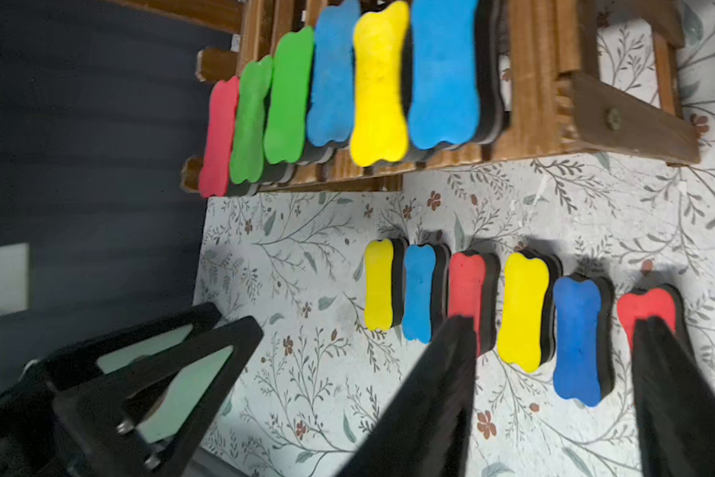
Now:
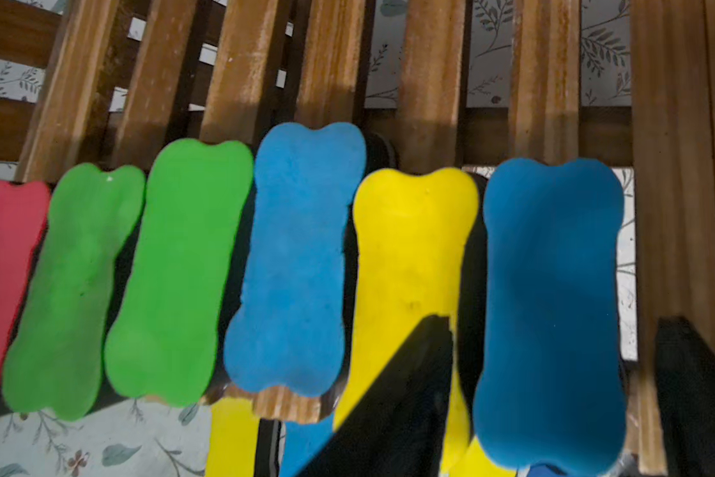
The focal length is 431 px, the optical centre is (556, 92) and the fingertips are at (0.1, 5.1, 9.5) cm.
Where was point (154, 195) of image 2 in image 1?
[276, 64]
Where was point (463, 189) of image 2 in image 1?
[402, 10]
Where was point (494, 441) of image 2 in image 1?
[417, 136]
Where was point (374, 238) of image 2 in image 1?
[361, 50]
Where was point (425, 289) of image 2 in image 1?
[386, 68]
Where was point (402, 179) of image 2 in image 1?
[374, 15]
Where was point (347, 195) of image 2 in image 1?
[352, 34]
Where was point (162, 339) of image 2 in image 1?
[283, 131]
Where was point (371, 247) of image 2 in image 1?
[360, 55]
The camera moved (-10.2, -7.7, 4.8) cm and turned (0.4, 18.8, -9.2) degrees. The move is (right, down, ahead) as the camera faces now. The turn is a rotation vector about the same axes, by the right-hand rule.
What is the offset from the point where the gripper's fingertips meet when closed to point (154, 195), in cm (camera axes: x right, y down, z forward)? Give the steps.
Match in image 1: (276, 64)
Lens distortion: small
Without the rotation = (276, 64) rotated by (-0.4, -18.8, 9.2) degrees = (22, -16)
Disparity in y = -16 - 195 = -211 px
Pixels from centre = -16 - 92 = -108 px
Depth = (focal length × move down - pixels from centre × move ahead) / disparity = (431 × (-7.7) - (-108) × 4.8) / (-211) = (-3318.7 - (-518.4)) / (-211) = -2800.3 / (-211) = 13.3 cm
Right of the camera ≈ -12.4 cm
Down from the camera ≈ 3.0 cm
Offset = (right, down, depth) - fingertips = (-12.4, 3.0, 13.3) - (0.1, 5.1, 9.5) = (-12.5, -2.1, 3.8) cm
If I closed now, would that point be between the fingertips? no
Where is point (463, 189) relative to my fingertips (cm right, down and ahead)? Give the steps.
Match in image 1: (402, 10)
Lens distortion: small
Without the rotation = (402, 10) rotated by (-0.4, -18.8, 9.2) degrees = (235, -43)
Disparity in y = -43 - 189 = -232 px
Pixels from centre = -43 - 92 = -135 px
Depth = (focal length × move down - pixels from centre × move ahead) / disparity = (431 × (-7.7) - (-135) × 4.8) / (-232) = (-3318.7 - (-648)) / (-232) = -2670.7 / (-232) = 11.5 cm
Right of the camera ≈ -2.5 cm
Down from the camera ≈ 2.4 cm
Offset = (right, down, depth) - fingertips = (-2.5, 2.4, 11.5) - (0.1, 5.1, 9.5) = (-2.6, -2.7, 2.0) cm
If I closed now, would that point be between the fingertips? no
